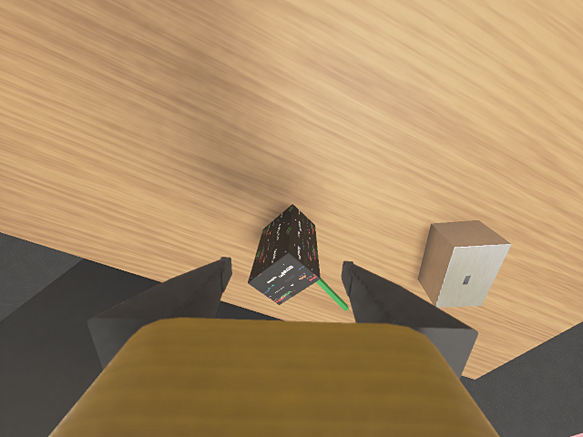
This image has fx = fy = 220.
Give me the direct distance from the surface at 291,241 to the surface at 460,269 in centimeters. ~22.3 cm
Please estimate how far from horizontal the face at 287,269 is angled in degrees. ~0°
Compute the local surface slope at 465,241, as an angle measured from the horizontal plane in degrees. ~89°
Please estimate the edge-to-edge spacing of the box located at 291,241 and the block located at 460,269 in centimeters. ~16.1 cm
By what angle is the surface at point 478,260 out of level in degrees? ~0°
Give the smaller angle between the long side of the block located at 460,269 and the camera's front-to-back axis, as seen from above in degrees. ~11°
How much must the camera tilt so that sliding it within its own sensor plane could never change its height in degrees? ~30°
